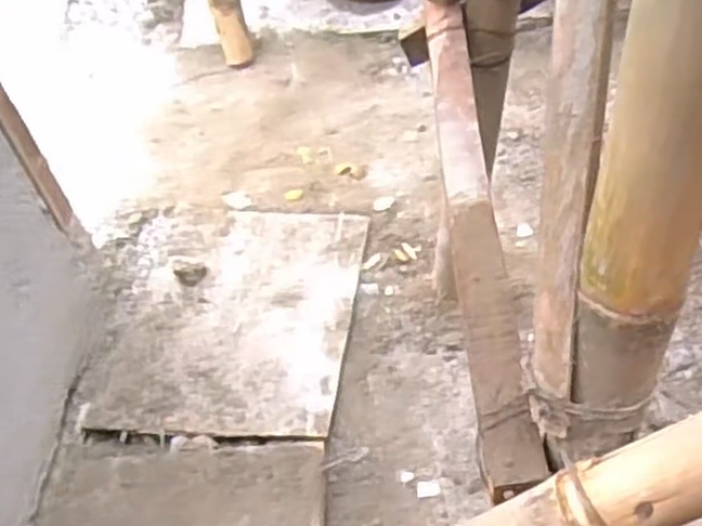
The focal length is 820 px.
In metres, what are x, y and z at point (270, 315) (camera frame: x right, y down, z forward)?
(-0.106, 0.072, 1.170)

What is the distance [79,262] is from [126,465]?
28.9cm

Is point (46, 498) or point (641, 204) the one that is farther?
point (46, 498)

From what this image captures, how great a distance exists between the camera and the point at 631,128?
0.347 m

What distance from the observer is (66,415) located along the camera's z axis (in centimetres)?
107.3

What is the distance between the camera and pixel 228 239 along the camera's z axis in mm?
1277

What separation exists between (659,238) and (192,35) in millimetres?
1451

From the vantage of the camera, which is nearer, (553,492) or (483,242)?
(553,492)

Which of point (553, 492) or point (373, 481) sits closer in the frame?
point (553, 492)

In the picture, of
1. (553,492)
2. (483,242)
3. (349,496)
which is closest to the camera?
(553,492)

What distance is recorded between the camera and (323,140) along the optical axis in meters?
1.435

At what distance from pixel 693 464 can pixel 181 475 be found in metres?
0.707

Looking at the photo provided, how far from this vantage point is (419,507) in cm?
95.7

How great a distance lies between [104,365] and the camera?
112.8 centimetres

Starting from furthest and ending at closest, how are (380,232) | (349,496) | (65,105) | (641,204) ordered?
(65,105) > (380,232) > (349,496) > (641,204)

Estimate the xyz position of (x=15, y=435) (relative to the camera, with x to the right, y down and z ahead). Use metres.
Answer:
(-0.354, 0.187, 0.961)

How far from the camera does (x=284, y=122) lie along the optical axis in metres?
1.485

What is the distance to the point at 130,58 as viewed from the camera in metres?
1.620

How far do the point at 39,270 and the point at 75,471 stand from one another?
242 millimetres

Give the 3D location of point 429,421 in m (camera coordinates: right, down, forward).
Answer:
(0.101, 0.199, 1.033)

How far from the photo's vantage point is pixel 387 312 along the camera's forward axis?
115.8 cm

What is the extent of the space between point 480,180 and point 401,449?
1.476ft

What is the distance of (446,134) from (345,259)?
0.524 meters
